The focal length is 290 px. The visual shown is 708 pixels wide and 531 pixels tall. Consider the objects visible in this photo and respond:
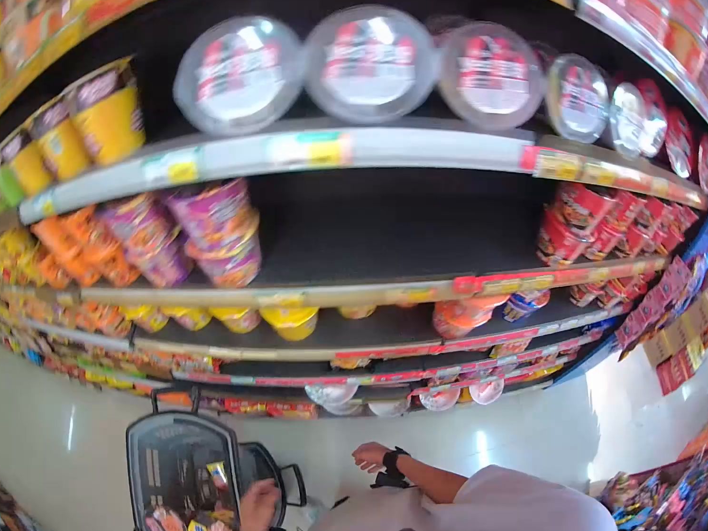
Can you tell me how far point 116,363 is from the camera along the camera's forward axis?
2.790 feet

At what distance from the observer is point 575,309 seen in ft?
2.51

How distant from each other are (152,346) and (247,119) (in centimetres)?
87.5

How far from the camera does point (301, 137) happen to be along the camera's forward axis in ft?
0.94

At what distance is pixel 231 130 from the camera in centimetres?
28.7

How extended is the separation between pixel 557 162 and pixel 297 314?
1.984ft

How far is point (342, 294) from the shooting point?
0.49m

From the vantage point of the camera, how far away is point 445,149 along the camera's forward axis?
0.30 m

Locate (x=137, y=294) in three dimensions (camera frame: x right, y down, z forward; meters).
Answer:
(-0.446, 0.063, 0.477)

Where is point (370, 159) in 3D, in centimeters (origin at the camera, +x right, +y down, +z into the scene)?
(1.8, -11.2, 29.6)

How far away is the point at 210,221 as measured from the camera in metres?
0.36

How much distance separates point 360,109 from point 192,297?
1.432ft

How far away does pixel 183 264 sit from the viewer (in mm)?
483

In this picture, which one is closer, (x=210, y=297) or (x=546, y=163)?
(x=546, y=163)

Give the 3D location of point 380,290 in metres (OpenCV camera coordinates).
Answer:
(0.045, 0.043, 0.494)

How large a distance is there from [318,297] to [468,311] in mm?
340

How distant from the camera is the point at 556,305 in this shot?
0.79 m

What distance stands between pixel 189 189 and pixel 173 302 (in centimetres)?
26.5

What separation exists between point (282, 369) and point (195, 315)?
36.3 cm
